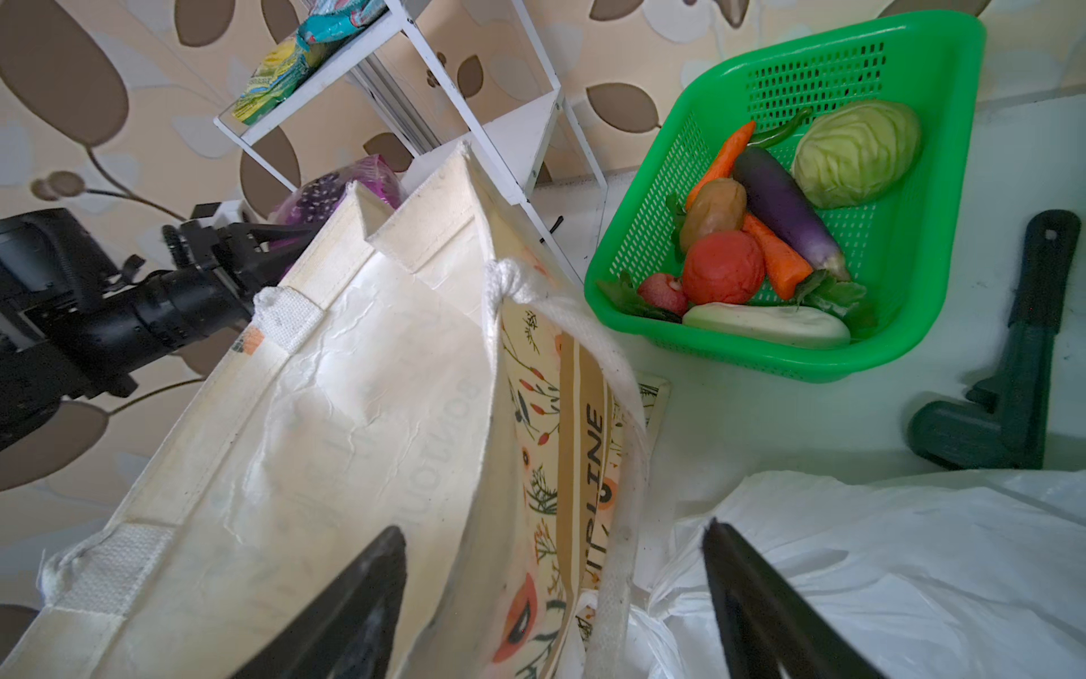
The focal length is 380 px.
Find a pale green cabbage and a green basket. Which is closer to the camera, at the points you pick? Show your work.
Pale green cabbage: pixel (857, 147), depth ≈ 32.9 cm
Green basket: pixel (910, 57), depth ≈ 36.7 cm
Comparison: 32.9 < 36.7
Closer: pale green cabbage
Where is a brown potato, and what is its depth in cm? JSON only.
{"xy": [718, 208], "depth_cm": 39.7}
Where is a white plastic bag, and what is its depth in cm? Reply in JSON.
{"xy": [865, 559], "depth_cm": 23.2}
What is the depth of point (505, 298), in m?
0.142
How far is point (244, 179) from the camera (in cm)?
57.7
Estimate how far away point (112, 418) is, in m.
0.494
